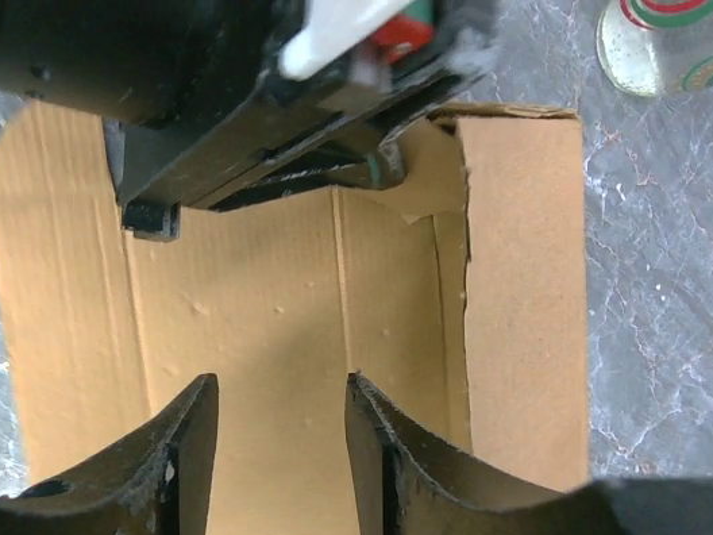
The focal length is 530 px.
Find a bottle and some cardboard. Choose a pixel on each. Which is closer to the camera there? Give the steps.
Bottle: at (658, 46), depth ≈ 22.8 cm
Cardboard: at (471, 361), depth ≈ 15.3 cm
Depths: 15.3 < 22.8
Closer to the camera: cardboard
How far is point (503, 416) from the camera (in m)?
0.158
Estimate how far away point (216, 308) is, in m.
0.228
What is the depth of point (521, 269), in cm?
15.7
